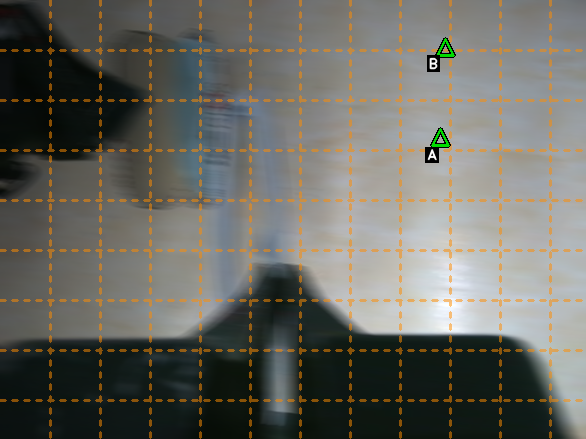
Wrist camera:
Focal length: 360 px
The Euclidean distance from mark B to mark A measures 8 centimetres.
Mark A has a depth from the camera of 33 centimetres.
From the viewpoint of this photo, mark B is 33 centimetres away.
